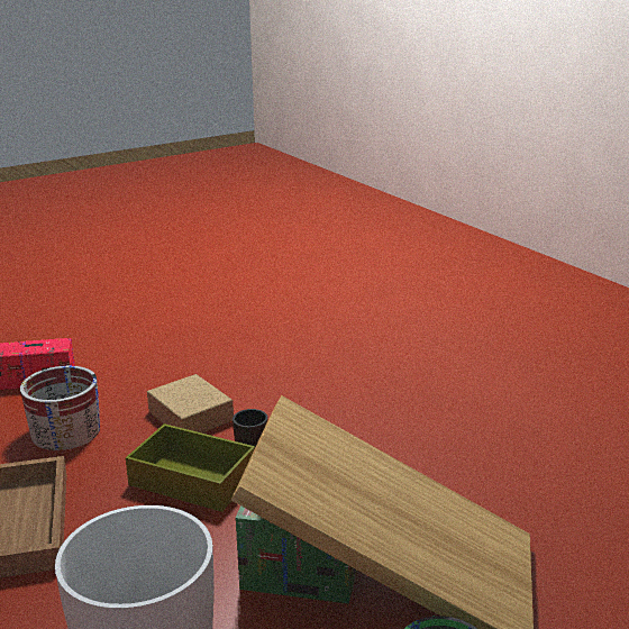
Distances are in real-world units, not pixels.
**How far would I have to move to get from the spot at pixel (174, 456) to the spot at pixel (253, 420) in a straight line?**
approx. 8.1 centimetres

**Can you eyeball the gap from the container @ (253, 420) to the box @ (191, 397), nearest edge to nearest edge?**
approx. 2.8 centimetres

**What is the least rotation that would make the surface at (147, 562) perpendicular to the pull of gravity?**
approx. 86°

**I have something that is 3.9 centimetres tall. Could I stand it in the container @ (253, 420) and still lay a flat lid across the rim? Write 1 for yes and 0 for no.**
0

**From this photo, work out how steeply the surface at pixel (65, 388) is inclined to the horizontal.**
approx. 87°

